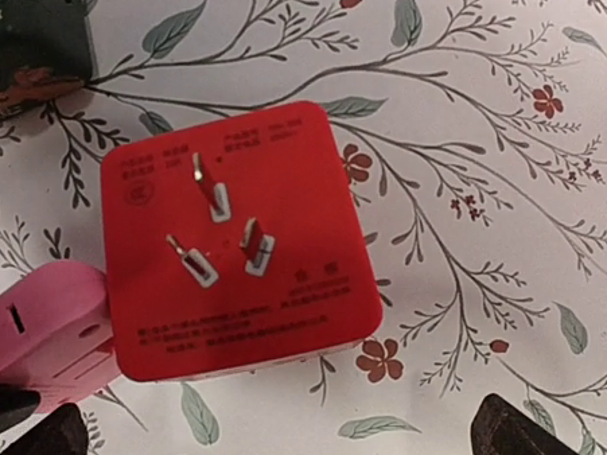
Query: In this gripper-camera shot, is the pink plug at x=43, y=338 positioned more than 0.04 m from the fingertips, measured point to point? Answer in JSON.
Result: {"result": true}
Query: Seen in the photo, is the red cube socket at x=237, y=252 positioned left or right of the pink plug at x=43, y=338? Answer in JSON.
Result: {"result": "right"}
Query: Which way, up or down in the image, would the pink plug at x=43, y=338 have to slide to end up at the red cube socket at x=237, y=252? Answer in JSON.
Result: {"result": "up"}
